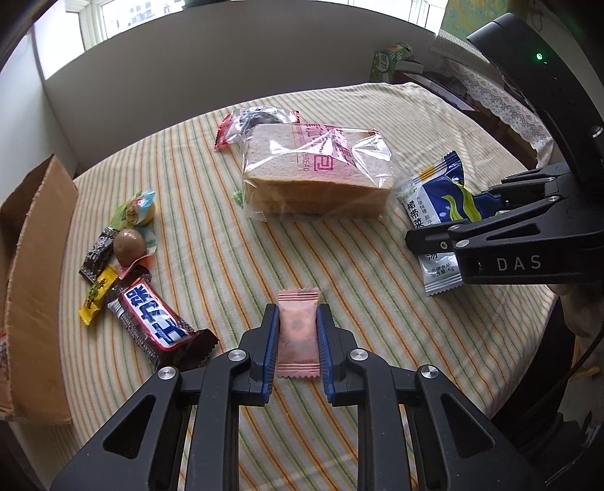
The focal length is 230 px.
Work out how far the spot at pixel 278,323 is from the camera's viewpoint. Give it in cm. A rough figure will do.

11 cm from the camera.

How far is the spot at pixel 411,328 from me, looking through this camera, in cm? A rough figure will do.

About 12 cm from the camera.

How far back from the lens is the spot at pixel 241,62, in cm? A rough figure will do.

50 cm, roughly.

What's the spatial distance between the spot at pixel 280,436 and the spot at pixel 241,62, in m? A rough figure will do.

approx 0.78 m

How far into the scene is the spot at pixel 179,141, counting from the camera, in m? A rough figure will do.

Around 0.21 m.

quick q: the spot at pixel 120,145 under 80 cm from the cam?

yes

